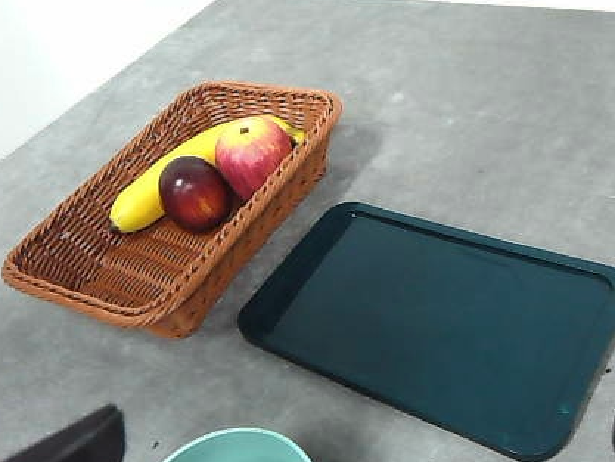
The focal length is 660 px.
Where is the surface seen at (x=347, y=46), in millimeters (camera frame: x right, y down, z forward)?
(50, -228, 836)

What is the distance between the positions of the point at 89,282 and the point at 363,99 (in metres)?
0.343

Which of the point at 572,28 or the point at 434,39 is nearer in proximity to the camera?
the point at 572,28

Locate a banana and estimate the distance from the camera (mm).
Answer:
(152, 174), 638 mm

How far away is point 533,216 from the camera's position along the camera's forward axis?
537 millimetres

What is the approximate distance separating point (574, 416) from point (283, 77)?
1.830ft

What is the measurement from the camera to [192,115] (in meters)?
0.709

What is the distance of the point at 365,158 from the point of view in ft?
2.159

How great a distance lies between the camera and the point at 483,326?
0.466m

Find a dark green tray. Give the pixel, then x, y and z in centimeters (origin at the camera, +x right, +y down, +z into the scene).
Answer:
(438, 328), at (9.6, 7.1, 47.7)

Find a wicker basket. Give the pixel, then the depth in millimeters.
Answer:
(77,267), 622 millimeters

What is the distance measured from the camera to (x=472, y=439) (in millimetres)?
407

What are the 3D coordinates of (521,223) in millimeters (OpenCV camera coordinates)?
(176, -6, 535)

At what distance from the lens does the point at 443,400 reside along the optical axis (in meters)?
0.432

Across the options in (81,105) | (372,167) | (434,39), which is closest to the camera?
(372,167)

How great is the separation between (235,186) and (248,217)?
78 millimetres

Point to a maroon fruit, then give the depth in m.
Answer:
(192, 191), 0.587 m

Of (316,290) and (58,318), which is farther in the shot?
(58,318)

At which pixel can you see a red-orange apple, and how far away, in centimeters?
[252, 154], 58.1 centimeters

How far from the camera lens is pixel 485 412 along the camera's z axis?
41.6 centimetres

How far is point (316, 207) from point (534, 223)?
20.1 cm

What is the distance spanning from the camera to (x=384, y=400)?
1.470 feet
